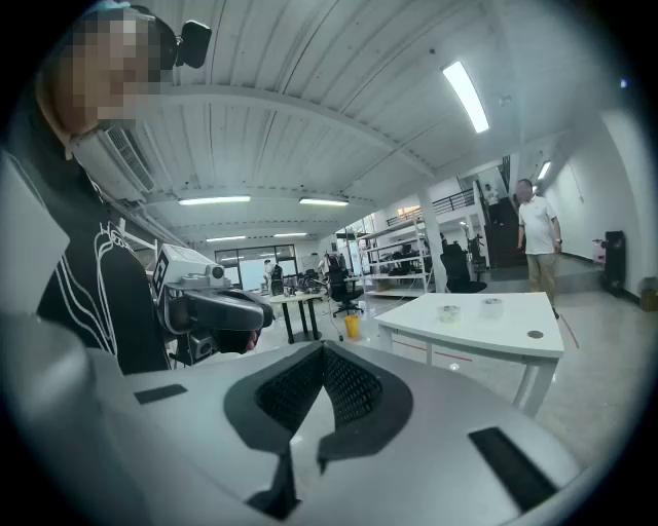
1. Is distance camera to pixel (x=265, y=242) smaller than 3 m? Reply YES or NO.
NO
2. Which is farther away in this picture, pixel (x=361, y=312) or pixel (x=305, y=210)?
Pixel (x=305, y=210)
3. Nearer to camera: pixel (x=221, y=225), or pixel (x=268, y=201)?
Pixel (x=268, y=201)
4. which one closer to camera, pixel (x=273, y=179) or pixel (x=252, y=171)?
Pixel (x=252, y=171)
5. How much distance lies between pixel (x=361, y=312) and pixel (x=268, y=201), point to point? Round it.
3.0 m
